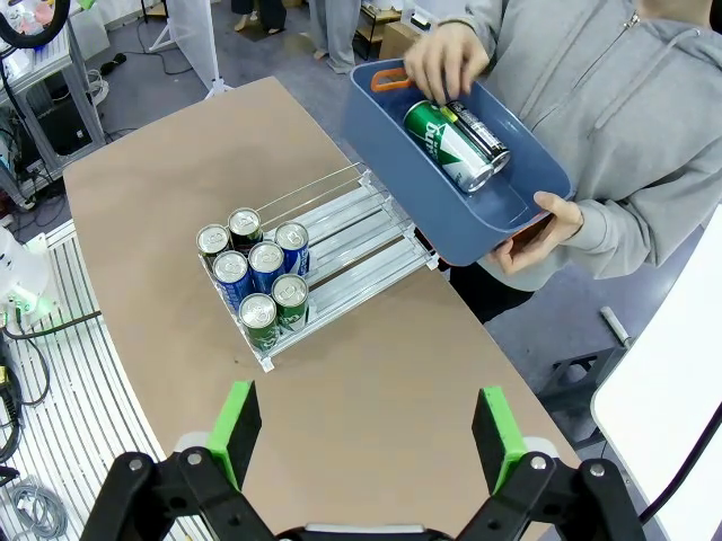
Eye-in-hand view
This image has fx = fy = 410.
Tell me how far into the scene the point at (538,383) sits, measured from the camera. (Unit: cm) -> 166.8 cm
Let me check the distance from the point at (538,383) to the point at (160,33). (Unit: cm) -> 323.7 cm
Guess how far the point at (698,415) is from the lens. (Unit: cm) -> 72.3 cm
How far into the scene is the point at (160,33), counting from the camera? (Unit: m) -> 2.296 m
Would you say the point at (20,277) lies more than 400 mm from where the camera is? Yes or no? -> yes
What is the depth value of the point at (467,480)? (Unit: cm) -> 61.1 cm
